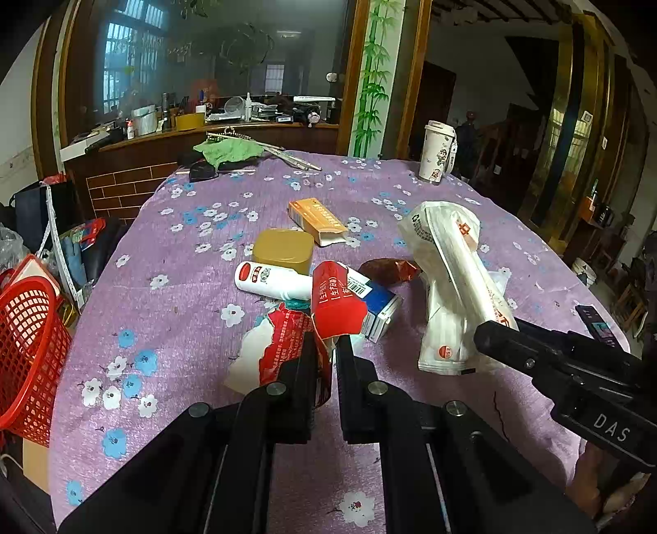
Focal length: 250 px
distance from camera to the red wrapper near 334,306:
10.7 centimeters
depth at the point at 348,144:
87.8 centimeters
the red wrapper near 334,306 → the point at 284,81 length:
102.5 centimeters
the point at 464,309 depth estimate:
13.4 centimeters
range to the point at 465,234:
14.3 centimeters
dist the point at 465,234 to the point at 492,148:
339.0 centimeters
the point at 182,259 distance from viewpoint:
27.5 centimeters
